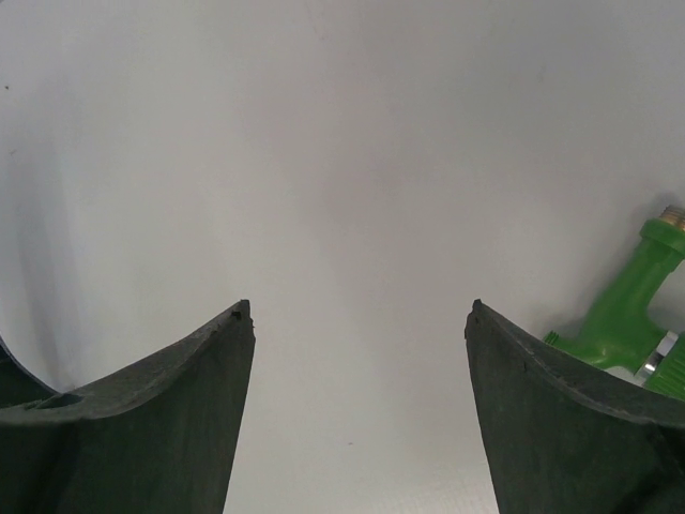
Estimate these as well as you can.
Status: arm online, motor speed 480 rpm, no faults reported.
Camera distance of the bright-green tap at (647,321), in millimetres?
approximately 220 mm
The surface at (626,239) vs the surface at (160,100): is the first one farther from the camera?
no
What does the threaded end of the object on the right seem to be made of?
Brass-coloured metal
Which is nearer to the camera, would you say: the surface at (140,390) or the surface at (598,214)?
the surface at (140,390)
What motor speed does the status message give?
480 rpm
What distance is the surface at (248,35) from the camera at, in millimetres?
approximately 366 mm
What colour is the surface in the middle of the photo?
The surface is a pale grey.
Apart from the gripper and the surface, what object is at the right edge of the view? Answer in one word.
Tap
